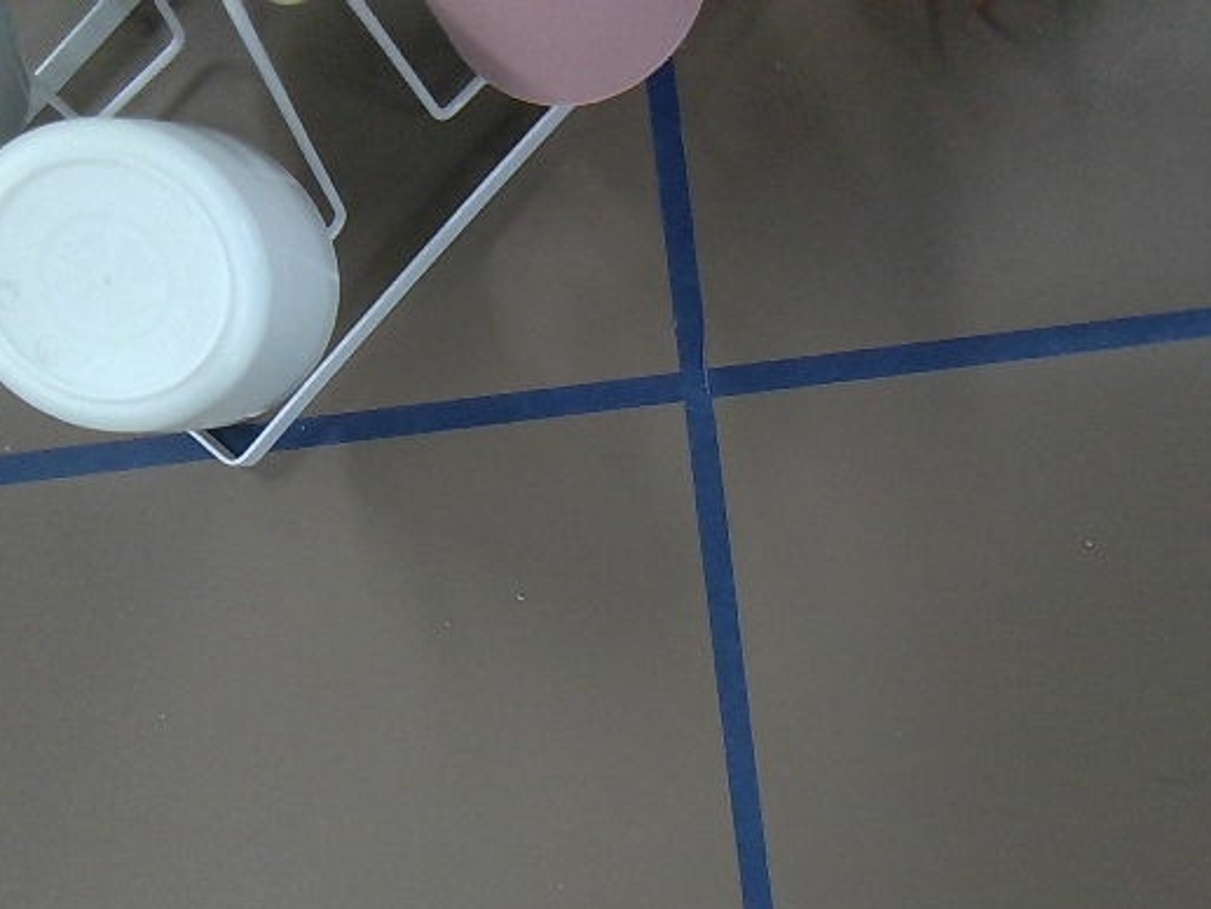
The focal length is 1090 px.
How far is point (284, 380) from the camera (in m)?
0.24
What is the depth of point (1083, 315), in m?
0.36
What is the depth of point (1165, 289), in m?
0.36
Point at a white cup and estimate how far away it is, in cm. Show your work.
Pixel: (141, 268)
Opposite edges: (142, 120), (142, 429)
Span in pixels = 429 - 120 = 309 px
True span ≈ 5.6 cm
Depth = focal length × true span / span in pixels = 1090 × 5.6 / 309 = 19.8 cm
